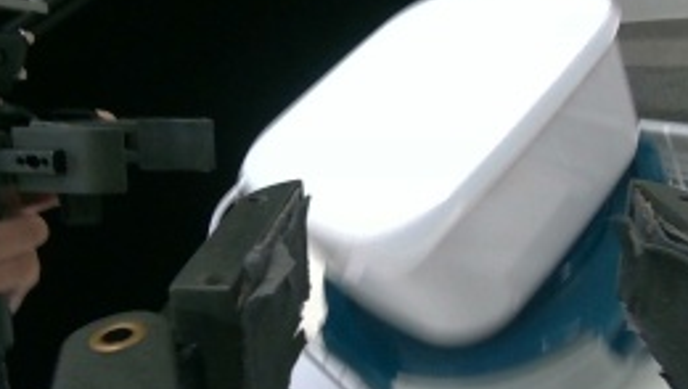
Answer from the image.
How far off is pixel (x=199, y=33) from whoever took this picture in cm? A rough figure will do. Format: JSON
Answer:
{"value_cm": 119}
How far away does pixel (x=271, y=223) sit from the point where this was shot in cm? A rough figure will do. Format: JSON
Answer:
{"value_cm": 9}
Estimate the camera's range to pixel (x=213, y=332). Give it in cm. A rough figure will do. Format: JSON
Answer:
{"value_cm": 7}
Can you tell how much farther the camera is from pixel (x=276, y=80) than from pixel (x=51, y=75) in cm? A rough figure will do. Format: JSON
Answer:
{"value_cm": 19}
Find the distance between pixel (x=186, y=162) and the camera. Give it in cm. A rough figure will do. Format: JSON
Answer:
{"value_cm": 28}
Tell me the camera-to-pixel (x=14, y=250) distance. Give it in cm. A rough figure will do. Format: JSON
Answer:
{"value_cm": 28}
